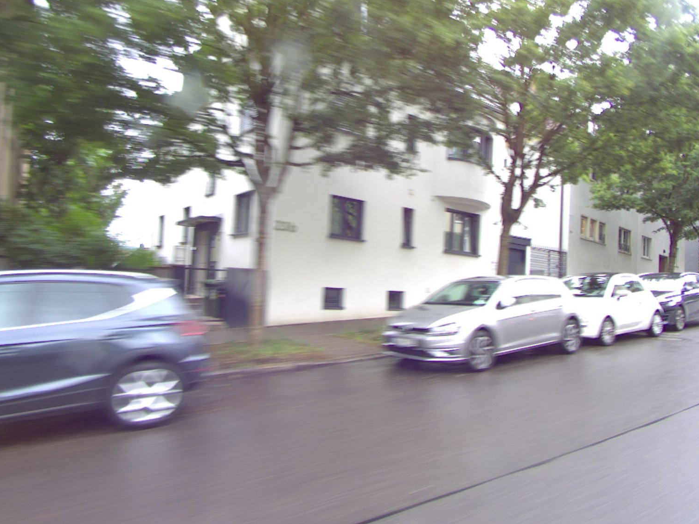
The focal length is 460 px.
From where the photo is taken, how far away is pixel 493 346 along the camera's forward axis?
24.8 ft

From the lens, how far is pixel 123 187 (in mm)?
21063

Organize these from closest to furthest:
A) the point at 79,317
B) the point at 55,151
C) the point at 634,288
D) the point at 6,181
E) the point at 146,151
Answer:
the point at 79,317 → the point at 146,151 → the point at 634,288 → the point at 6,181 → the point at 55,151

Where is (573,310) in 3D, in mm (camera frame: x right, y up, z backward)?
(4151, -870, -8802)

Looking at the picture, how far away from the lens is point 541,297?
8465 millimetres

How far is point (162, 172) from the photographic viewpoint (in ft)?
30.3

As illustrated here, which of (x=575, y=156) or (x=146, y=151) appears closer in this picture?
(x=146, y=151)

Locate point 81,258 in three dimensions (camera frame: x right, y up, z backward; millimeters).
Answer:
(-6651, 97, -10943)

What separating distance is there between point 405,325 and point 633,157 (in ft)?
34.1

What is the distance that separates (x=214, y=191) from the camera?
1521 centimetres

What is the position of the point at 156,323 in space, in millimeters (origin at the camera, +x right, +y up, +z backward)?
(-1966, -599, -4533)

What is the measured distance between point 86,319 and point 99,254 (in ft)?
22.9

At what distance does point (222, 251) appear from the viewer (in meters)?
14.4

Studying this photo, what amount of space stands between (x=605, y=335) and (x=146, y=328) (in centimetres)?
921

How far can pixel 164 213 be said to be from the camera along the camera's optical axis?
20.0 m

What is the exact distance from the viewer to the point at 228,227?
14130 mm

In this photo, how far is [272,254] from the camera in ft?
39.3

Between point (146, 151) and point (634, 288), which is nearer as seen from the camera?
point (146, 151)

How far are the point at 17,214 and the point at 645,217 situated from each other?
27.7m

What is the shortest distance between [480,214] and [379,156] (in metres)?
8.83

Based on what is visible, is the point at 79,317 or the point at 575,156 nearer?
the point at 79,317

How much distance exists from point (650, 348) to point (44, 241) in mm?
12402

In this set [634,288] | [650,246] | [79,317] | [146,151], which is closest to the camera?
[79,317]
